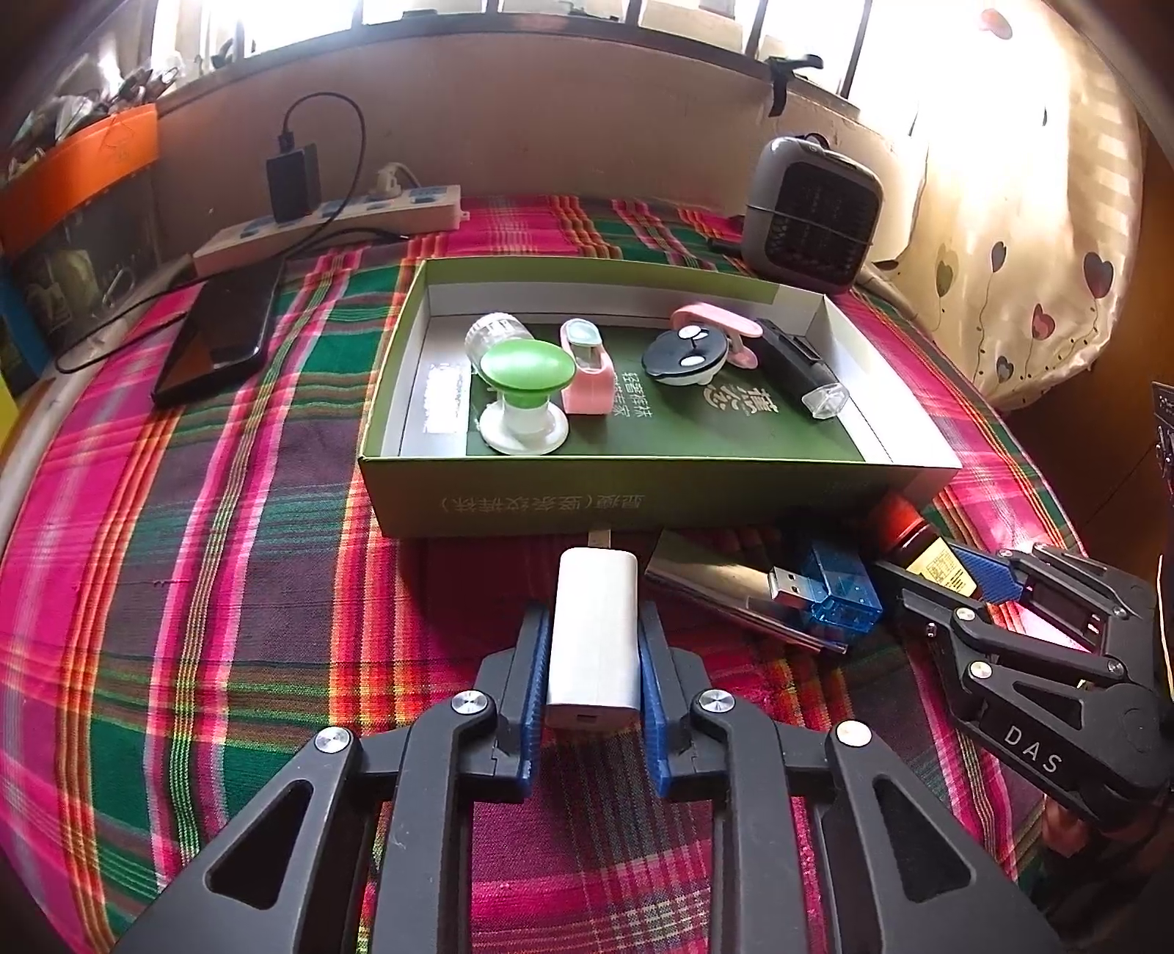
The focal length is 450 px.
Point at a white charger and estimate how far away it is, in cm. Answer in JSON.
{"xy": [593, 684], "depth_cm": 9.2}
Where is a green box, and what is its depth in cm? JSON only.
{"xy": [588, 492], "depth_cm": 12.9}
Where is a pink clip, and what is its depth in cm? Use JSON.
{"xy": [735, 326], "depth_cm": 20.6}
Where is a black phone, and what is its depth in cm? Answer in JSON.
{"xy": [221, 343], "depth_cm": 18.1}
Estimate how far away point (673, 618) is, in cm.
13.6
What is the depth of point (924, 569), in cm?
12.8
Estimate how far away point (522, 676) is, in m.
0.088
